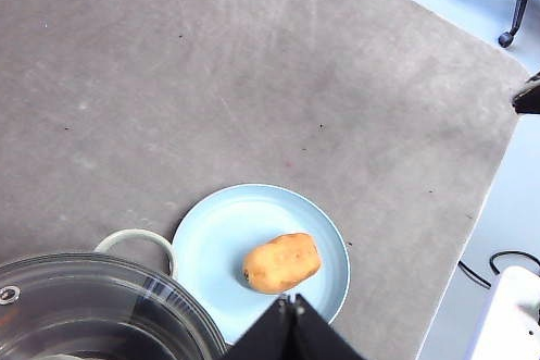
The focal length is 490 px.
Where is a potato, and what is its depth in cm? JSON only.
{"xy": [279, 263], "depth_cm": 52.6}
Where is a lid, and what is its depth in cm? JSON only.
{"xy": [98, 319], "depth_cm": 39.8}
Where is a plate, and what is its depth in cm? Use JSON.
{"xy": [217, 236], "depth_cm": 57.1}
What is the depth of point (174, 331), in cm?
39.6
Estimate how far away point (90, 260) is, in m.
0.382
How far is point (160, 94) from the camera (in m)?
0.662
